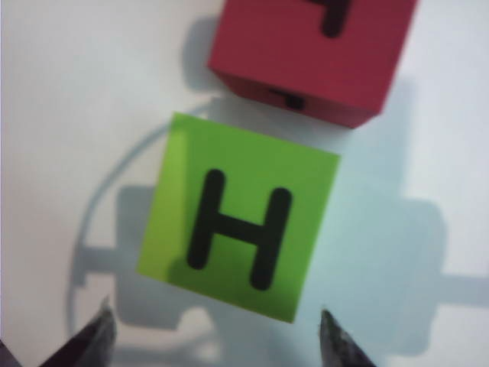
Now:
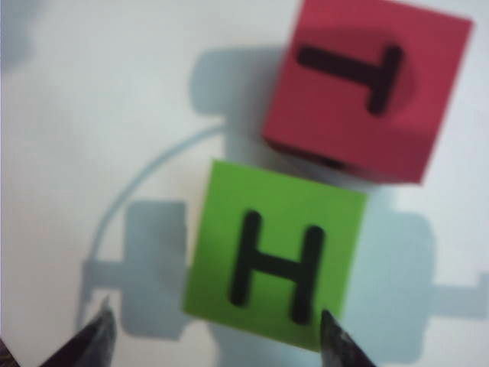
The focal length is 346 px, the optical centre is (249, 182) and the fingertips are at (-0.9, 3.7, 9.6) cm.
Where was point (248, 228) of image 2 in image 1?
[210, 188]
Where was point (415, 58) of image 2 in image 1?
out of view
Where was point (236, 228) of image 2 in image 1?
[198, 189]
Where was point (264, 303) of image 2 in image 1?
[228, 268]
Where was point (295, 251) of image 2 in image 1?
[259, 214]
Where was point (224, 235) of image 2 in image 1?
[185, 196]
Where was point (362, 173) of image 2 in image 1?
[326, 112]
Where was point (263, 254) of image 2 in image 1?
[226, 217]
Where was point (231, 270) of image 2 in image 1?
[192, 232]
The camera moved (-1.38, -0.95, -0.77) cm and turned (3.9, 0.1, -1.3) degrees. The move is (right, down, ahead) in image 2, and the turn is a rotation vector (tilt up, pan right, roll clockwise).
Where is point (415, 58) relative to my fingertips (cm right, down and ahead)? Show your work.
In image 1: out of view, so can't triangulate
Depth ≈ 10.5 cm
Right of the camera = (x − centre x) × depth / focal length = (415 − 249) × 10.5 / 346 = 5.0 cm
Down from the camera = (y − centre y) × depth / focal length = (58 − 182) × 10.5 / 346 = -3.8 cm
From the fingertips = (right, down, depth) − fingertips = (5.0, -3.8, 10.5) − (-0.9, 3.7, 9.6) = (5.9, -7.5, 0.9) cm
Between the fingers? no
